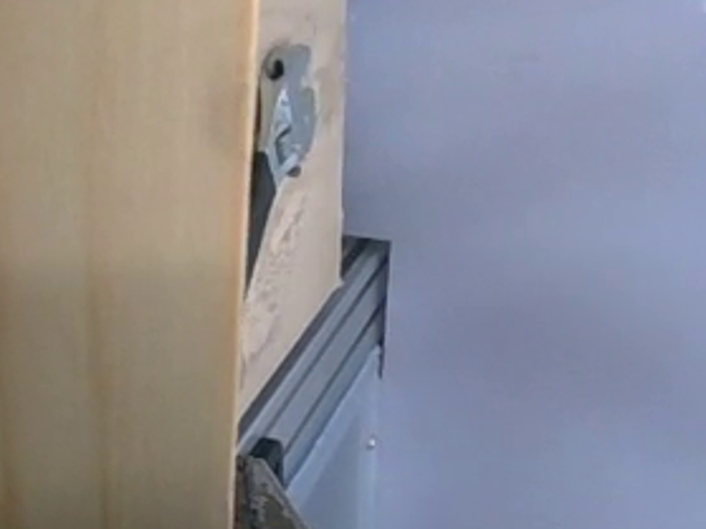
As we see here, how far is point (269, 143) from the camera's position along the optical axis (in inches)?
18.00

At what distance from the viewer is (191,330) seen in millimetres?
68

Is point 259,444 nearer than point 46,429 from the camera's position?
No

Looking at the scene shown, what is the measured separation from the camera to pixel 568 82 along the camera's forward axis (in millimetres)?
625

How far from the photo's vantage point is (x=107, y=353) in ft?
0.222

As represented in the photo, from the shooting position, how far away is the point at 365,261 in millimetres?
679

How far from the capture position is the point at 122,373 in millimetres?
68

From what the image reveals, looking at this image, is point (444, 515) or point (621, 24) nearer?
point (621, 24)

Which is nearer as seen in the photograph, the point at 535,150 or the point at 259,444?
the point at 259,444

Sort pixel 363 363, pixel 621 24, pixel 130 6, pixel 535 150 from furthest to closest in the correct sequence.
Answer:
pixel 363 363
pixel 535 150
pixel 621 24
pixel 130 6

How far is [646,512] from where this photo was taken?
723 millimetres

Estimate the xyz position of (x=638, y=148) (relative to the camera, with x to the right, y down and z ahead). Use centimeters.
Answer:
(15.4, -6.4, 62.8)

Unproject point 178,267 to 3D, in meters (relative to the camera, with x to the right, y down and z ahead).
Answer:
(-0.011, 0.000, 0.067)

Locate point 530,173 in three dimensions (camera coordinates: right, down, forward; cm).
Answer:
(10.0, -5.2, 65.4)

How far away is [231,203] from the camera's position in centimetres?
6.6

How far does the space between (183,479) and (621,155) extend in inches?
23.14

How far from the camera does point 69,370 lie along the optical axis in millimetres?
68

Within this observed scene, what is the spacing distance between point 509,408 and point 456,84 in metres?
0.216

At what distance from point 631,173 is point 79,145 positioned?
1.962 ft

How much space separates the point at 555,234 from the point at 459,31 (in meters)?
0.132

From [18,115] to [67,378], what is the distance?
1.7cm

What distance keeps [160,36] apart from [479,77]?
0.587m

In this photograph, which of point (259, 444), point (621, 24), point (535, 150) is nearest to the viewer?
point (259, 444)
